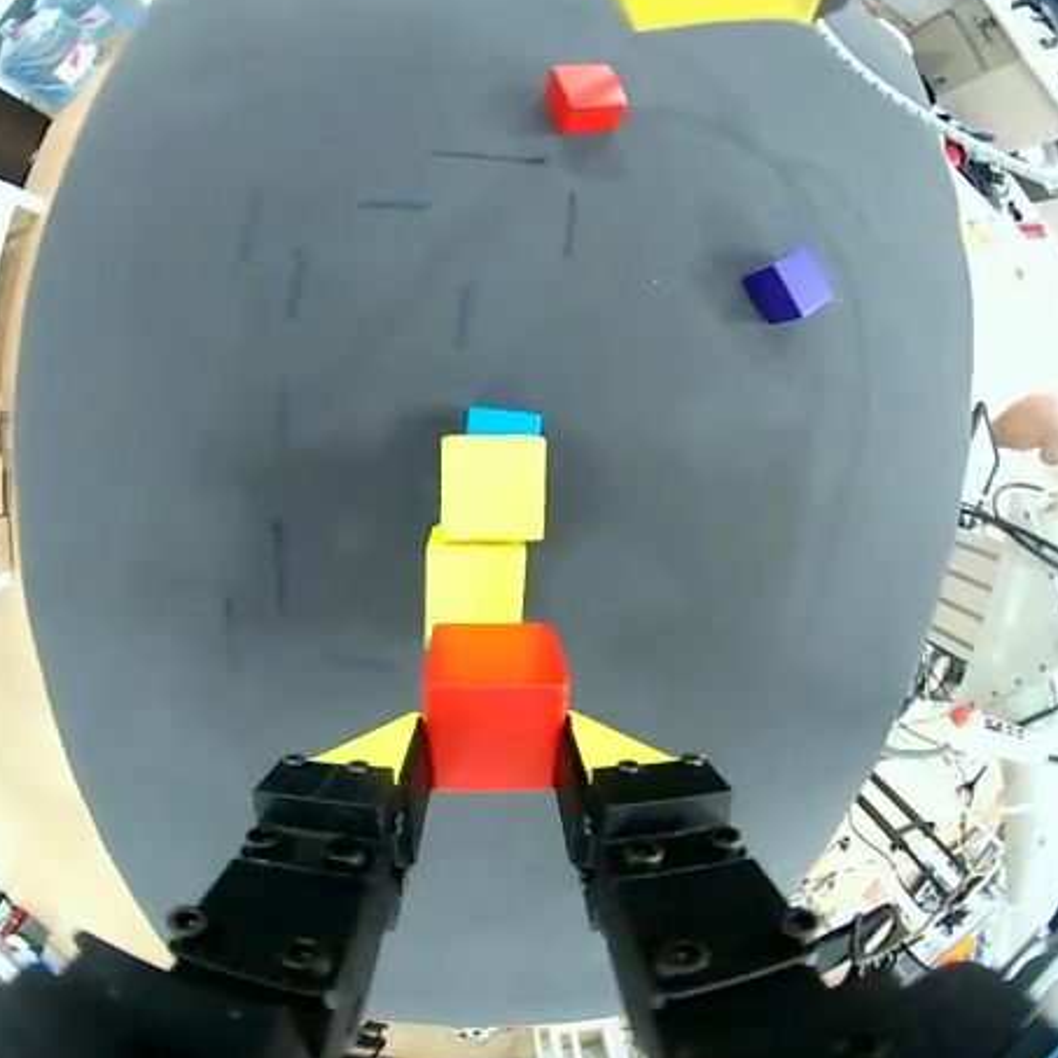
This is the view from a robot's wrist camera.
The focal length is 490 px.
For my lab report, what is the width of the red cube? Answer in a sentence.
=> The red cube has a width of 3.1 centimeters.
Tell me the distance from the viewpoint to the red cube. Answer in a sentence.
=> Seen from the camera, the red cube lies at a depth of 10.0 centimeters.
